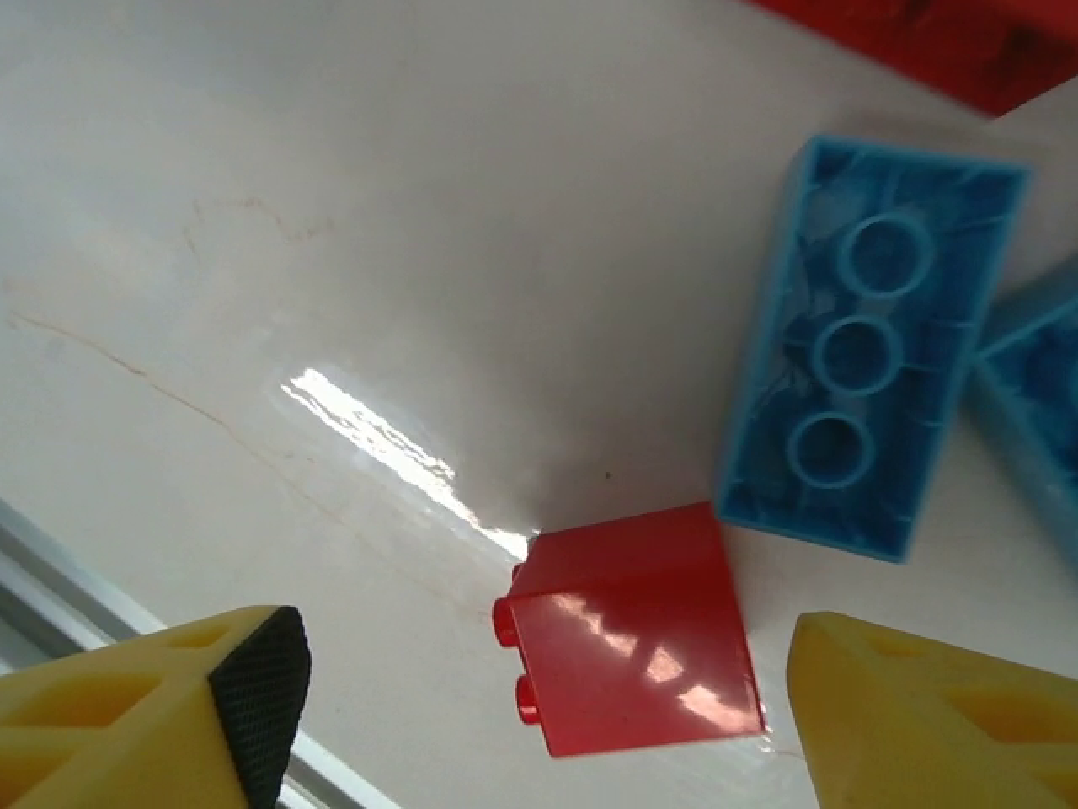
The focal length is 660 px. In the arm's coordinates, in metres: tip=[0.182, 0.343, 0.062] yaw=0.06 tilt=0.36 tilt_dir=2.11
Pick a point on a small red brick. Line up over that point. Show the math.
Small red brick: at (632, 632)
Spot straight below the gripper: (564, 586)
Offset right in the image ≈ 0.012 m
Offset up in the image ≈ -0.008 m
Image right, in the arm's axes = (cos(yaw), sin(yaw)) = (cos(0.06), sin(0.06)) = (0.998, 0.060)
Image up, in the arm's axes = (-sin(yaw), cos(yaw)) = (-0.060, 0.998)
Move = offset right × image right + offset up × image up = 0.012 × (0.998, 0.060) + (-0.008) × (-0.060, 0.998) = (0.012, -0.007) m
Target = tip + move = (0.182, 0.343) + (0.012, -0.007) = (0.194, 0.336) m
Distance to move = √(0.012² + (-0.007)²) = 0.014 m
Lined up already (within 0.02 m)? 0.014 < 0.02, so yes
